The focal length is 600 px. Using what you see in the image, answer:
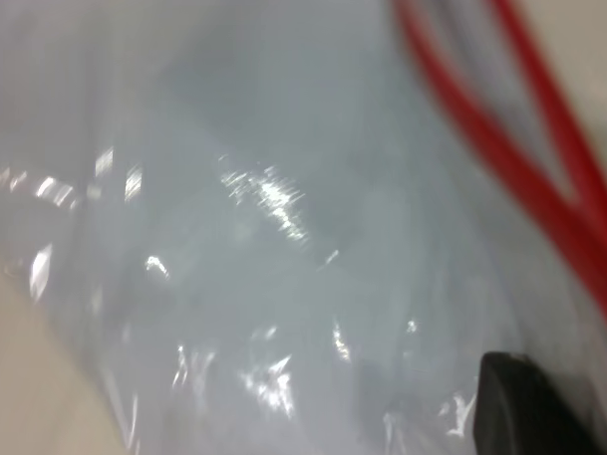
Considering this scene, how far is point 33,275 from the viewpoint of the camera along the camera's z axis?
25.9 cm

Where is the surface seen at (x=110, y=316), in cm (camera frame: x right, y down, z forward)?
(-7.9, 3.6, 24.6)

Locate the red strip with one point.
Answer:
(479,116)

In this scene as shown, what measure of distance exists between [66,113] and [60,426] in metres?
0.133

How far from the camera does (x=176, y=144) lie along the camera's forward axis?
24.2cm

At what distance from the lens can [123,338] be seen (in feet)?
0.794

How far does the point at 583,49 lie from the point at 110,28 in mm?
174

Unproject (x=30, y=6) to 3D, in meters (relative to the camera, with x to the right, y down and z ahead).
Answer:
(-0.113, -0.092, 0.253)

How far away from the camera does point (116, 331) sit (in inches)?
9.62

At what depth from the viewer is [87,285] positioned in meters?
0.251

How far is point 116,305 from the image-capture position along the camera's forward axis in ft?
0.805

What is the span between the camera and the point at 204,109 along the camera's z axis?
237 millimetres

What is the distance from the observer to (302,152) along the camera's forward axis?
0.226 meters

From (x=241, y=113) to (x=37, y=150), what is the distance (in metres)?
0.091

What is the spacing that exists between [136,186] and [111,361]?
72 millimetres
